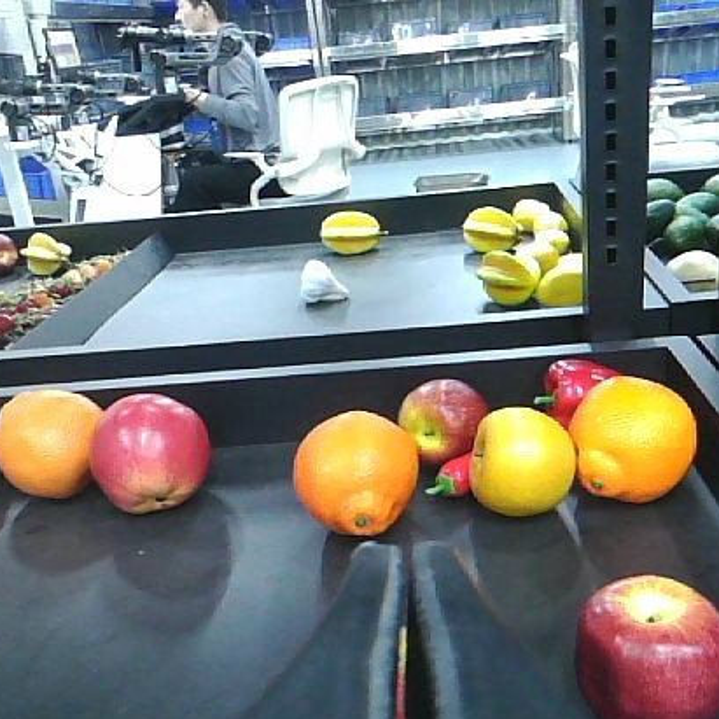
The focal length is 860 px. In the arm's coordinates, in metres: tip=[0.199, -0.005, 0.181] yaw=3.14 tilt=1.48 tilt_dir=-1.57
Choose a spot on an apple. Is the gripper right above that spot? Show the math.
Apple: pixel (655, 651)
Spot straight below the gripper: below the image
Offset right in the image ≈ 0.111 m
Offset up in the image ≈ 0.222 m
Image right, in the arm's axes = (cos(yaw), sin(yaw)) = (cos(3.14), sin(3.14)) = (-1.000, 0.002)
Image up, in the arm's axes = (-sin(yaw), cos(yaw)) = (-0.002, -1.000)
Move = offset right × image right + offset up × image up = 0.111 × (-1.000, 0.002) + 0.222 × (-0.002, -1.000) = (-0.111, -0.222) m
New position = tip + move = (0.199, -0.005) + (-0.111, -0.222) = (0.088, -0.227) m
Distance to move = √((-0.111)² + (-0.222)²) = 0.248 m
Lined up (within 0.02 m)? 0.248 ≥ 0.02, so no
